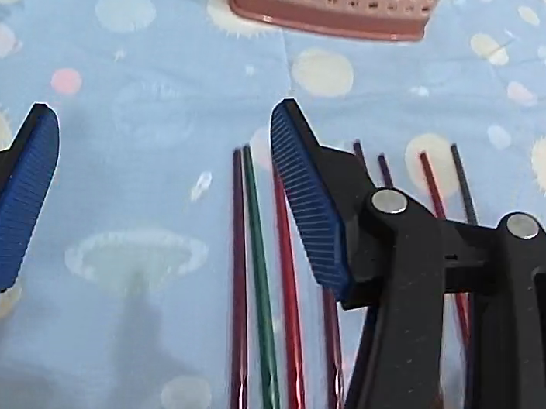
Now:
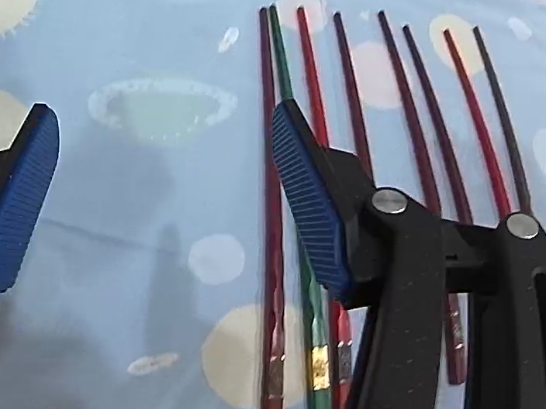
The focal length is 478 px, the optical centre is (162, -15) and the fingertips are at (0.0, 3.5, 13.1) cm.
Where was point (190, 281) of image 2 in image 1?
out of view
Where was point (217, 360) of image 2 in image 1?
out of view
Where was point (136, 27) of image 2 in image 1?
[110, 175]
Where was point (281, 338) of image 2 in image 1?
out of view
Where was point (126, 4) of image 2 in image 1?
[101, 150]
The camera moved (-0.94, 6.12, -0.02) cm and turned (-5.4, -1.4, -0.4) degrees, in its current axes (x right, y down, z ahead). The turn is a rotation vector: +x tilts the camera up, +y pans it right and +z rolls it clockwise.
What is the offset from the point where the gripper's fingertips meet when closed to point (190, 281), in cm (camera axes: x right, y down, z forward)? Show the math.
In image 1: out of view, so can't triangulate
Depth: about 17.2 cm
Right of the camera: about 1.2 cm
Down from the camera: about 12.4 cm
From the fingertips = (right, down, depth) - fingertips = (1.2, 12.4, 17.2) - (0.0, 3.5, 13.1) = (1.2, 8.9, 4.1) cm
Between the fingers? no
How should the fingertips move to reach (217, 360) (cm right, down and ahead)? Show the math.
In image 1: out of view, so can't triangulate
Depth: about 14.7 cm
Right of the camera: about 2.2 cm
Down from the camera: about 15.1 cm
From the fingertips = (right, down, depth) - fingertips = (2.2, 15.1, 14.7) - (0.0, 3.5, 13.1) = (2.2, 11.6, 1.6) cm
Between the fingers? no
